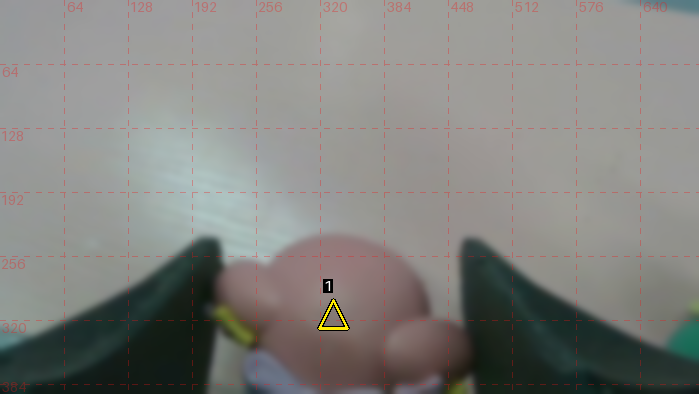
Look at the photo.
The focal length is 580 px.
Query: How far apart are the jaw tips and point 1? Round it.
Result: 0.03 meters
